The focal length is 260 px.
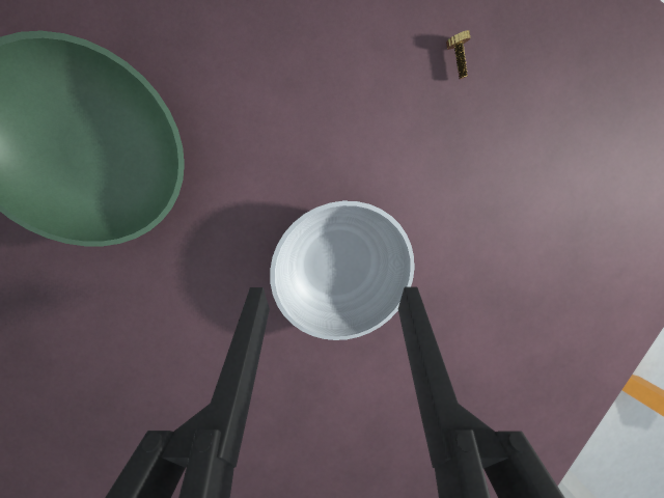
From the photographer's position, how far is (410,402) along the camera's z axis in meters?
0.26

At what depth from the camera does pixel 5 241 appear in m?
0.17

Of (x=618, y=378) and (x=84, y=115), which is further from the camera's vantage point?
(x=618, y=378)

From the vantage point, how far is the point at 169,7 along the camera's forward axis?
153 millimetres

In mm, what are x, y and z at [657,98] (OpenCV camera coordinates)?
(274, -127, 222)

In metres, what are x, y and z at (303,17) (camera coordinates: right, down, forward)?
(-0.018, -0.146, 0.165)

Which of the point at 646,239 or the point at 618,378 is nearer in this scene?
the point at 646,239

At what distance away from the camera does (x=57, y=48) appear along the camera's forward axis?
0.436 ft

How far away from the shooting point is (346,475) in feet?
0.90

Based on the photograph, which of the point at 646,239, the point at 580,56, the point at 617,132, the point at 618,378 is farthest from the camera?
the point at 618,378

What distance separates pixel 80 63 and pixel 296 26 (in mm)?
122

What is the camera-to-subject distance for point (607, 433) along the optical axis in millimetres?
1677

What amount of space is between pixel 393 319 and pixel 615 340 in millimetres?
267

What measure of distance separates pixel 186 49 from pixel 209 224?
0.11 meters

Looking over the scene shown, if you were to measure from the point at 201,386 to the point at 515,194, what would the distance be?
0.31 meters

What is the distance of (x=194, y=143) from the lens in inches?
6.82

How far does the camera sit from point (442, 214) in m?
0.22
